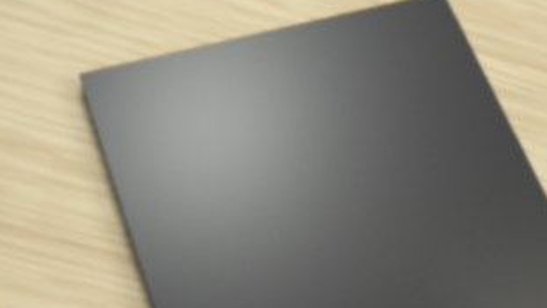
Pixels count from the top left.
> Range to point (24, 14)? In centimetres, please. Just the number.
12.7
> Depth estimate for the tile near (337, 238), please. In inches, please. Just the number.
4.6
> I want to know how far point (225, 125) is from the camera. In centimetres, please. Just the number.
12.1
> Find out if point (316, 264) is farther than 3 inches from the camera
yes
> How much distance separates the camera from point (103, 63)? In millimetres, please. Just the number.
126
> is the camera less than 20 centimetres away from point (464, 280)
yes
